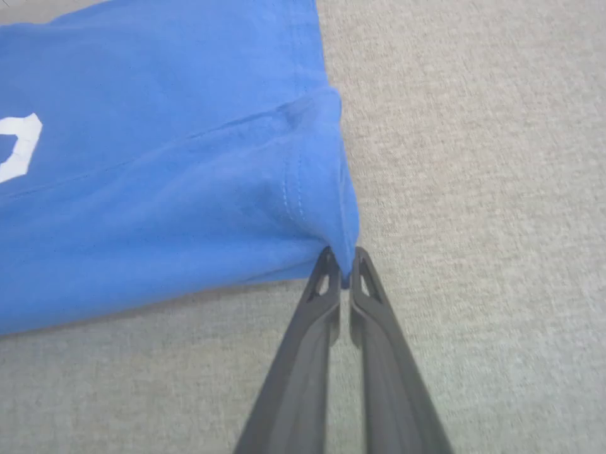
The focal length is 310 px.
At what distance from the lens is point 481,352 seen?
0.130m

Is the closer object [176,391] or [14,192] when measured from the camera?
[176,391]

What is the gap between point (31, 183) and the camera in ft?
0.576

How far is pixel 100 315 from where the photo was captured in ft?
0.512

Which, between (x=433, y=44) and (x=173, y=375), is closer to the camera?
(x=173, y=375)

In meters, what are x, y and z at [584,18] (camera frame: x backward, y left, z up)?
(-0.174, -0.179, 0.134)

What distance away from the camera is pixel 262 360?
143 mm

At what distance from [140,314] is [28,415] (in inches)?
2.81

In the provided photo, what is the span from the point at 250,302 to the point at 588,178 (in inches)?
7.02

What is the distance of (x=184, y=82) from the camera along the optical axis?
0.177 metres

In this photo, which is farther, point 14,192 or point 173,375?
point 14,192

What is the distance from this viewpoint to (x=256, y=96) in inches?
6.65

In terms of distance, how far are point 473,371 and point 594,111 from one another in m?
0.155

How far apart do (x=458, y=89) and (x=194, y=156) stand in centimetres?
14.8

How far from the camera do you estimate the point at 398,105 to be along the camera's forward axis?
168mm

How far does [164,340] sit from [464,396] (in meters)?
0.140

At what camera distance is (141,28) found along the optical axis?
0.620 feet

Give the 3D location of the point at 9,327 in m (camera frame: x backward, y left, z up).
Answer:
(-0.155, 0.140, -0.048)

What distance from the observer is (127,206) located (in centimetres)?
15.7

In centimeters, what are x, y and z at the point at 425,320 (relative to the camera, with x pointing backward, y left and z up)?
(-13.7, -5.6, -4.3)

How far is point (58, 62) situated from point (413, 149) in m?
0.216
